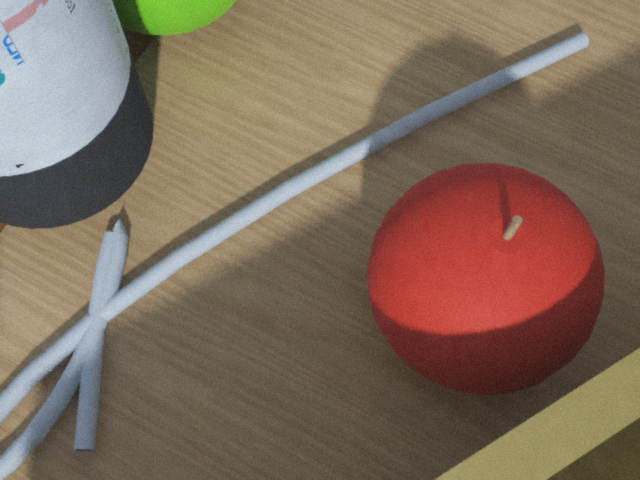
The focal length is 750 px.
At what distance from the camera does the spot at (115,286) appear?

25.4 cm

Would you say the spot at (21,212) is behind the spot at (570,322), depth-wise, from the camera's view? Yes or no?

yes

which one is more distant the spot at (455,159) or the spot at (36,186)

the spot at (455,159)

If you measured straight from the spot at (115,286) to the spot at (454,333) with a ruler, what would you get?

11.9 cm

Depth estimate for the spot at (396,294), please.

20.8 cm

From the camera, how far is the spot at (454,333)?

19.9 cm

